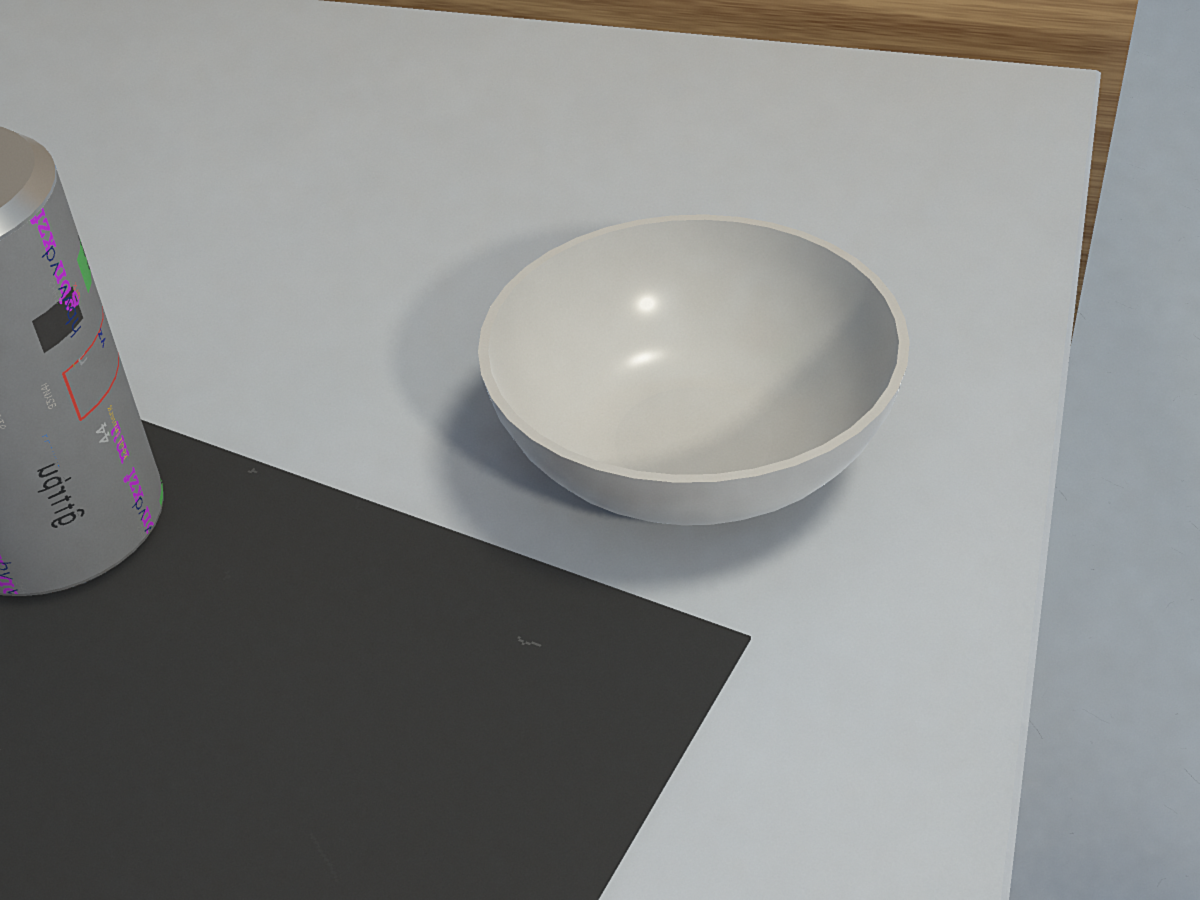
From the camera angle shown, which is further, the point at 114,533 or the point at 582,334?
the point at 582,334

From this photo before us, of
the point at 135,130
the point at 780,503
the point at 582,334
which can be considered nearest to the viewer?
the point at 780,503

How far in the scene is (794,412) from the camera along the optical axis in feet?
1.588

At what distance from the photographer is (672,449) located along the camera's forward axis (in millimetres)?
475

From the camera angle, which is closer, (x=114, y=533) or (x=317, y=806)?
(x=317, y=806)

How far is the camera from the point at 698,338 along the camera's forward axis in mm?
505

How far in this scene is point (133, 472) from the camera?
0.444 metres

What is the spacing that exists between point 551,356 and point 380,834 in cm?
16.9

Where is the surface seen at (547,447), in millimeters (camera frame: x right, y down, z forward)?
(-14, -1, 418)

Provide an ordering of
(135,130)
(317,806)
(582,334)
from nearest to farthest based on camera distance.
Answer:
(317,806) → (582,334) → (135,130)

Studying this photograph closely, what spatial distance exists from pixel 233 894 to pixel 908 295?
0.301 metres

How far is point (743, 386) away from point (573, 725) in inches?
5.57

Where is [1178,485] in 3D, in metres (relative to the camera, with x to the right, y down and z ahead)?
(0.590, 0.036, 1.569)

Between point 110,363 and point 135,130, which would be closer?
point 110,363

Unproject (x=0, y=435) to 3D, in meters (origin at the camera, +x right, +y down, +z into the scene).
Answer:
(-0.157, -0.004, 0.403)

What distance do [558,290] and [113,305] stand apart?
0.174 meters

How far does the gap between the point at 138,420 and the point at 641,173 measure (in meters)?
0.235

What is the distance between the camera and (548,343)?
48.8 cm

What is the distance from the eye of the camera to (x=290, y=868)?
14.75 inches

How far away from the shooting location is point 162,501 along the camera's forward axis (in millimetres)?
467

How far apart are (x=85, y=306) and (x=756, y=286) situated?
20.9 centimetres

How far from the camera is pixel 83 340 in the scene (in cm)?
40.9

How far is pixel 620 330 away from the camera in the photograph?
0.502m
